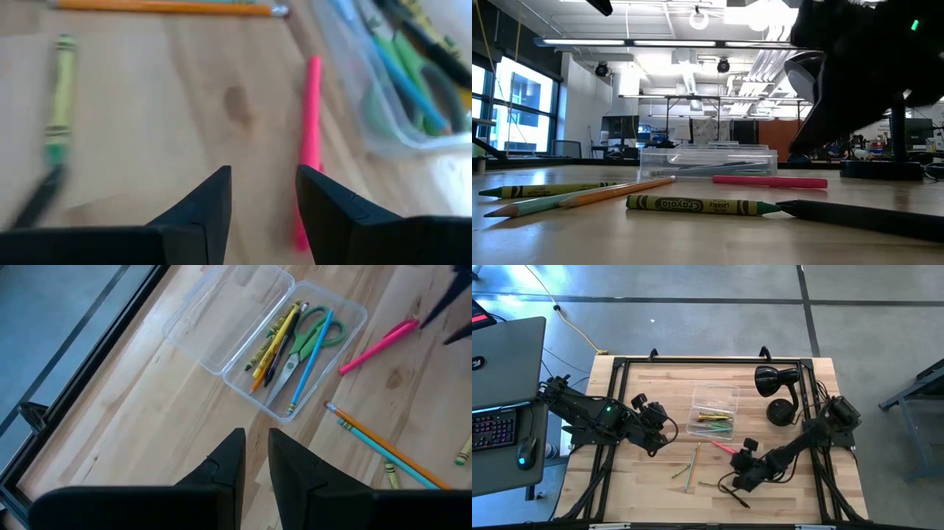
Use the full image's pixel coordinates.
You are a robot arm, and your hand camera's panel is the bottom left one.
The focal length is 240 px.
the blue pencil @ (310, 360) sideways distance from gripper	Right by 0.101 metres.
the blue pencil @ (310, 360) forward offset from the gripper tips along the gripper's axis	0.271 metres.
